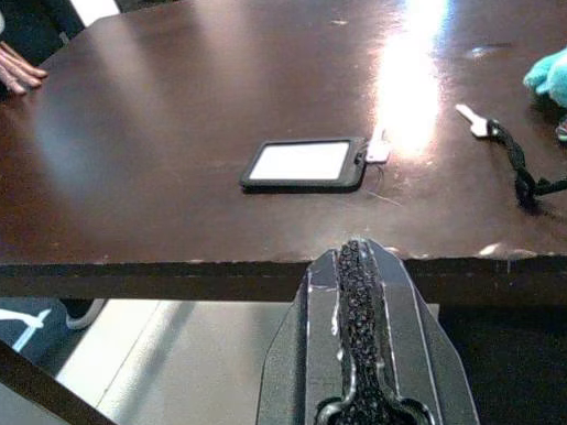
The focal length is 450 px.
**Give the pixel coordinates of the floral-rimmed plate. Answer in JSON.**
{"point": null}

**At which pixel can you see the card holder, and how far away, in mm? Answer in JSON.**
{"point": [303, 164], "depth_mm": 383}

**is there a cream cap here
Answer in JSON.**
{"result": false}

